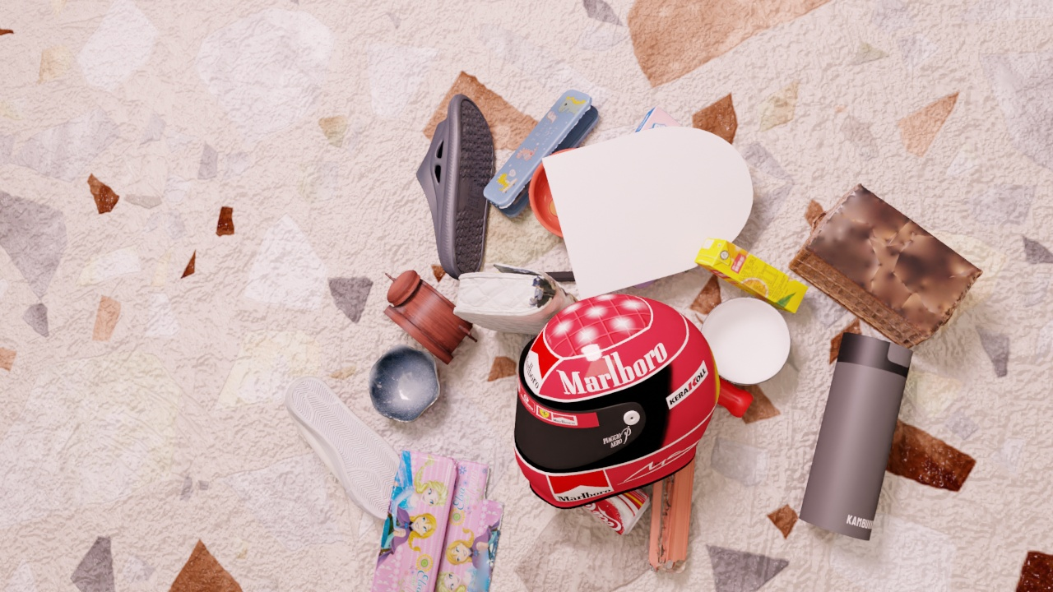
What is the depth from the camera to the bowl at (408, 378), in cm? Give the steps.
Edges: (404, 345), (404, 422)
True size across the view ≈ 11.1 cm
Apparent size = 422 − 345 = 77 px
Focal length ≈ 750 px
Distance = focal length × true size ÷ apparent size = 750 × 11.1 ÷ 77 = 108.1 cm
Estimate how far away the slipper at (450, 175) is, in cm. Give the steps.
Edges: (466, 95), (443, 268)
True size across the view ≈ 25.5 cm
Apparent size = √((466 − 443)² + (268 − 95)²) = 175 px
Distance = focal length × true size ÷ apparent size = 750 × 25.5 ÷ 175 = 109.3 cm
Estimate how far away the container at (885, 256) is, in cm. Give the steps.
Edges: (817, 224), (950, 317)
True size across the view ≈ 20.3 cm
Apparent size = √((950 − 817)² + (317 − 224)²) = 162 px
Distance = focal length × true size ÷ apparent size = 750 × 20.3 ÷ 162 = 94.0 cm
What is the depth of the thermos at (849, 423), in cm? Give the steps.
Edges: (878, 338), (833, 532)
True size across the view ≈ 24.5 cm
Apparent size = √((878 − 833)² + (532 − 338)²) = 199 px
Distance = focal length × true size ÷ apparent size = 750 × 24.5 ÷ 199 = 92.3 cm
